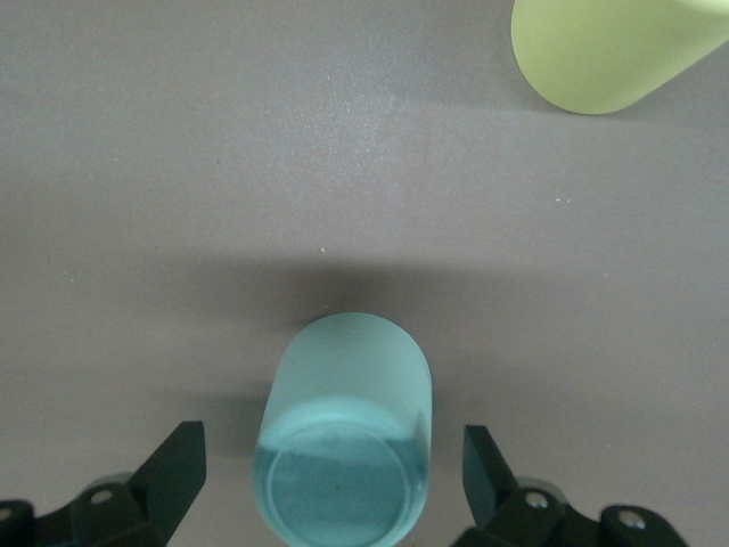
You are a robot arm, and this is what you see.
Question: After mirroring the image left-to-right, on which side of the gripper, left or right, would the yellow cup located at (x=609, y=51) sit?
Answer: left

Question: When shrinking the frame from the right edge only, which survives the crop longest, the yellow cup located at (x=609, y=51) or the pale green cup located at (x=344, y=438)?
Answer: the pale green cup

Question: If y increases upward from the bottom of the image, is the y of the pale green cup located at (x=344, y=438) minus the y of the yellow cup located at (x=609, y=51) negative or positive?
Answer: negative

